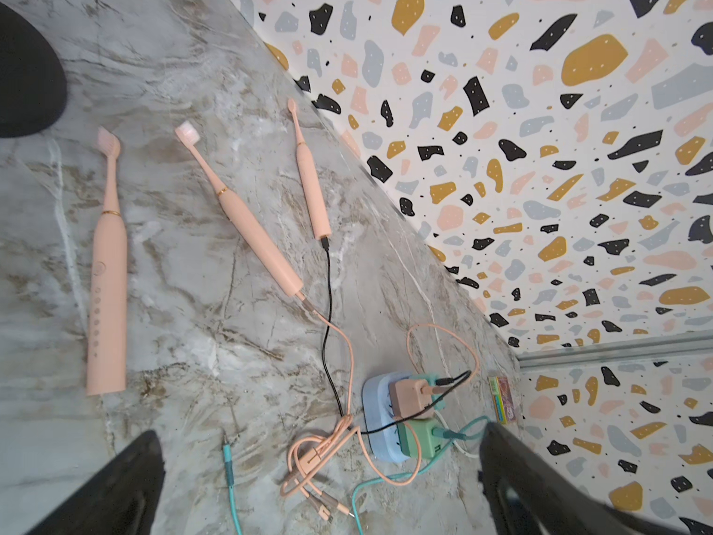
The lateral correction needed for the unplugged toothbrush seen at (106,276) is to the left.
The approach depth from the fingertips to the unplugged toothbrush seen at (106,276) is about 0.152 metres.
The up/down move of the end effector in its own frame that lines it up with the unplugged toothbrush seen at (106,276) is 0.029 metres down.
